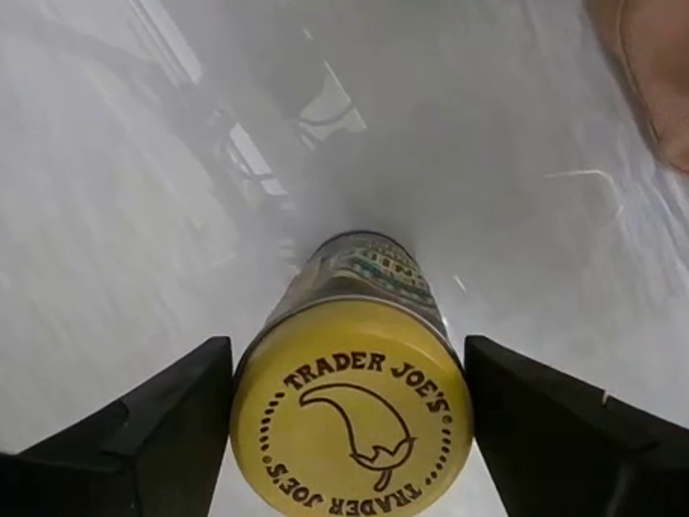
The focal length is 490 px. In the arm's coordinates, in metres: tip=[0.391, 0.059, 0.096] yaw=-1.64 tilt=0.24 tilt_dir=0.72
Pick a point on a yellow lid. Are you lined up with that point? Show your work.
Yellow lid: pixel (352, 419)
Where the gripper would land: (355, 355)
Offset right in the picture ~ 0.000 m
Offset up in the picture ~ -0.007 m
Picture right, in the arm's axes = (cos(yaw), sin(yaw)) = (cos(-1.64), sin(-1.64)) = (-0.069, -0.998)
Picture up, in the arm's axes = (-sin(yaw), cos(yaw)) = (0.998, -0.069)
Move = offset right * picture right + offset up * picture up = 0.000 * (-0.069, -0.998) + (-0.007) * (0.998, -0.069) = (-0.007, 0.000) m
Goal = tip + move = (0.391, 0.059) + (-0.007, 0.000) = (0.384, 0.059) m
Distance to move = sqrt((-0.007)**2 + 0.000**2) = 0.007 m
Lined up (within 0.02 m)? 0.007 < 0.02, so yes
